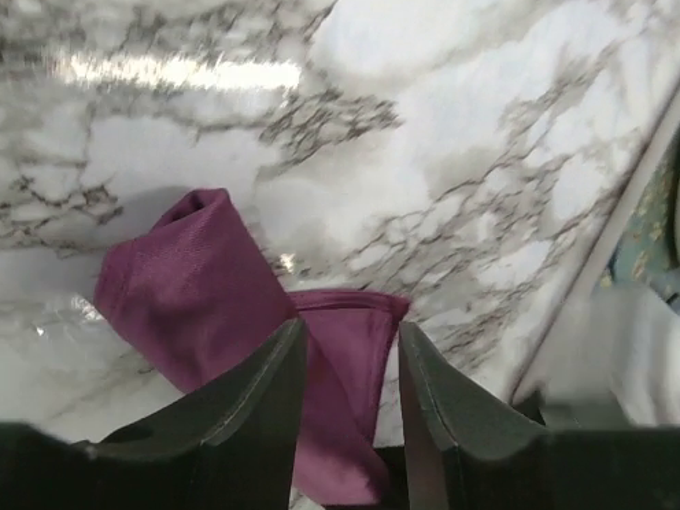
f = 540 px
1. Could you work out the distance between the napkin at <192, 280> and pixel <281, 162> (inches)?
Approximately 2.2 in.
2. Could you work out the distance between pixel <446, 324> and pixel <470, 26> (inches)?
Approximately 6.0 in.
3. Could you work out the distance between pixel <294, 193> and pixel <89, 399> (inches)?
Approximately 4.0 in.
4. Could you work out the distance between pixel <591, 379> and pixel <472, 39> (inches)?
Approximately 7.2 in.
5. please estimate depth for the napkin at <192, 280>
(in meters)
Approximately 0.183 m.
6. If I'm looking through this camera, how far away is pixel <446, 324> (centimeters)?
Approximately 29.2 cm.
